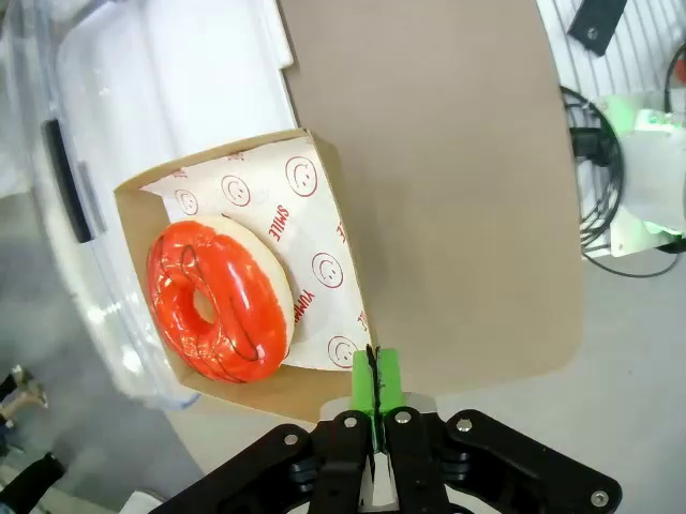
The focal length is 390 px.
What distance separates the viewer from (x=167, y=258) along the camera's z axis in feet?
0.590

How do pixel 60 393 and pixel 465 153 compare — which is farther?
pixel 60 393

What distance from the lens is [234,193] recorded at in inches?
7.10

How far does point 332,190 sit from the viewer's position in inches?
6.15

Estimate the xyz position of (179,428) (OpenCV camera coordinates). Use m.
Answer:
(-0.891, 0.918, 1.880)

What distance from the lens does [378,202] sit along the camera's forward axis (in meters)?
0.389

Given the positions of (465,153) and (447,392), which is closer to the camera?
(465,153)

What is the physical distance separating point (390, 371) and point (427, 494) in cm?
6.0

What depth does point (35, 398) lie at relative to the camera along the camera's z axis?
220.2 cm

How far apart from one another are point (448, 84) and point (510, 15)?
0.329ft

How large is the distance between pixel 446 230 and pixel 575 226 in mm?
144

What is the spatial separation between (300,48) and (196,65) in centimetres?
11.6

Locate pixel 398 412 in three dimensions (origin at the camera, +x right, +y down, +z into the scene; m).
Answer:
(0.017, 0.045, 0.109)

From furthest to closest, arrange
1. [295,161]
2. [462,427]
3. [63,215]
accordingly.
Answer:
[63,215]
[295,161]
[462,427]

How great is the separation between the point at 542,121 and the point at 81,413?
9.637 ft

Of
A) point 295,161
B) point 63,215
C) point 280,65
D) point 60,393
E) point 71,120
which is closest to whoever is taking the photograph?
point 295,161

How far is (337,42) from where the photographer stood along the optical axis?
13.31 inches

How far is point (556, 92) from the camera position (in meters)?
0.318

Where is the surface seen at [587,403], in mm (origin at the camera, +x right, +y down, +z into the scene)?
(965, 553, 1240)

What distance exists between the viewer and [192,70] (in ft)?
1.191

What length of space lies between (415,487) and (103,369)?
235.3cm

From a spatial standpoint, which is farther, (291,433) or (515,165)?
(515,165)

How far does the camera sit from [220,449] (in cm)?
187.3
